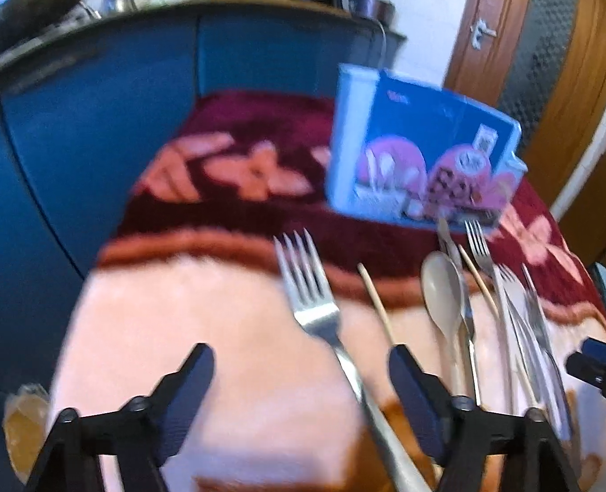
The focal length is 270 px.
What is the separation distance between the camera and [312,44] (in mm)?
675

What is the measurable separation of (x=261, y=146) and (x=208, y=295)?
0.620 feet

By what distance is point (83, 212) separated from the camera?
39.5 centimetres

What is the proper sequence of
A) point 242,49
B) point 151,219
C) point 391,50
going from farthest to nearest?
point 391,50 > point 242,49 > point 151,219

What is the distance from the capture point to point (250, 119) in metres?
0.334

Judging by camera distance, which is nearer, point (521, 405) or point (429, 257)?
point (521, 405)

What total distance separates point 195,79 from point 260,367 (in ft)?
1.854

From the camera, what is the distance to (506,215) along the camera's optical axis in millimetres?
293

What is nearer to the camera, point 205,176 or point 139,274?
point 139,274

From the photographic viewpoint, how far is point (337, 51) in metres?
0.795

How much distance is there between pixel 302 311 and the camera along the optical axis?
0.158 m

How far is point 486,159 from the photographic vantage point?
0.592ft

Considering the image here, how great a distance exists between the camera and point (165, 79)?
15.99 inches

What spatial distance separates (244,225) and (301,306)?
76 mm

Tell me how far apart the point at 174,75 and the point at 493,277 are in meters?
0.586

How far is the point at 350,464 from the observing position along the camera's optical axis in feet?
0.332

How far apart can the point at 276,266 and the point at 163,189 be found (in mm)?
155

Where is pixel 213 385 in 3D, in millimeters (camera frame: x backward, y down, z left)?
(-122, 70, 46)

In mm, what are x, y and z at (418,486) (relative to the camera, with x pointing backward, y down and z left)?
(-90, 120, -60)

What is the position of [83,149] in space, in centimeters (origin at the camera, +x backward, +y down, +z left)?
(-33.8, -17.7, 37.2)

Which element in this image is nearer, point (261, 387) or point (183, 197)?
point (261, 387)

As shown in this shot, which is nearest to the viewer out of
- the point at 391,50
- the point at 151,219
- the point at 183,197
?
the point at 151,219

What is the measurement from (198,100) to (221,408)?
0.473 m
